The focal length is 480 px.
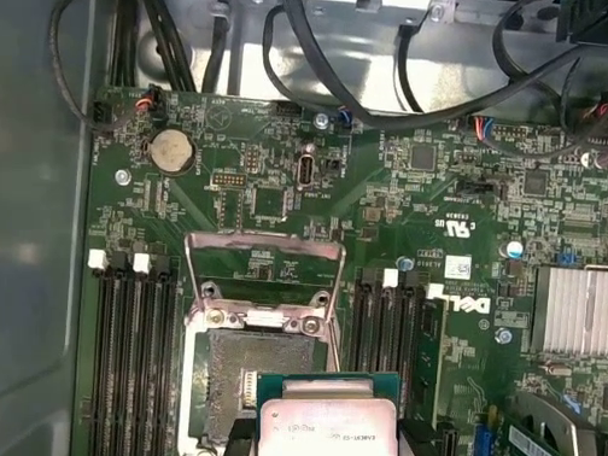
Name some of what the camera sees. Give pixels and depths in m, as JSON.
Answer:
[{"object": "motherboard", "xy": [279, 188], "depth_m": 0.239}, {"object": "cpu", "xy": [328, 440], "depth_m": 0.144}]

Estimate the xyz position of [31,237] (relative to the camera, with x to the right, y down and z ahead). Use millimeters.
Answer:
(-110, 4, 190)

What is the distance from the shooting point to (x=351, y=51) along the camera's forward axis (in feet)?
0.840

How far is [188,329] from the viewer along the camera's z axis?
0.763 feet

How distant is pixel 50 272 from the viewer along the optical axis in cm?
20.7

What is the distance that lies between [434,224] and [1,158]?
0.189 metres

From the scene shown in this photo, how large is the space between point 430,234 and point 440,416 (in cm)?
9.3

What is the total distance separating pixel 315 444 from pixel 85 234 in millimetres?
158

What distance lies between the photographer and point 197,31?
0.840 feet

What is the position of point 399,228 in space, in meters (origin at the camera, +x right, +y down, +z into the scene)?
(0.048, 0.000, 0.240)

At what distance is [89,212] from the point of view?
9.24 inches

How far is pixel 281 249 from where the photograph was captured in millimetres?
236

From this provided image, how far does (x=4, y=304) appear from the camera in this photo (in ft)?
0.570

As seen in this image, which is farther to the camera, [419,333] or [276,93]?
[276,93]

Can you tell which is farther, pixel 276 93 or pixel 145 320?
pixel 276 93

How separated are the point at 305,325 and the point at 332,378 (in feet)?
0.258

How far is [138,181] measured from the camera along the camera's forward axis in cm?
23.6
